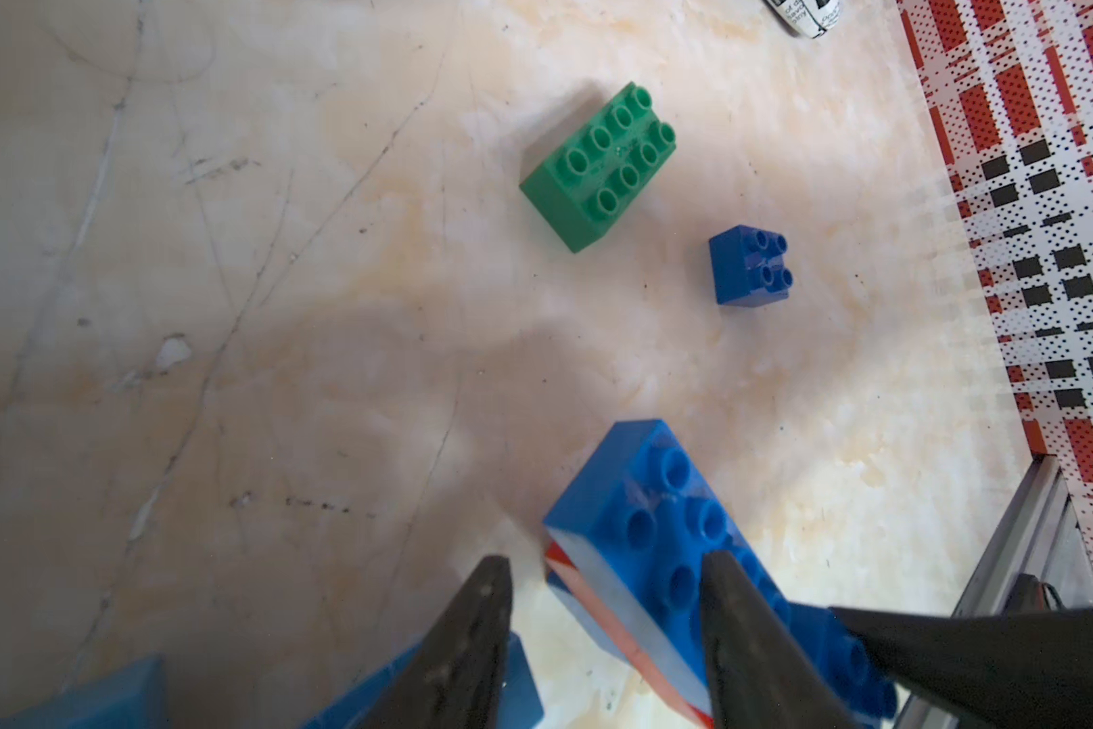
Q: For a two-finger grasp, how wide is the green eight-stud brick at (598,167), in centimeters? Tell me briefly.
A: Something like 3.0 centimeters.
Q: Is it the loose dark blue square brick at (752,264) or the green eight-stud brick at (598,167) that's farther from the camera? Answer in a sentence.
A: I'd go with the loose dark blue square brick.
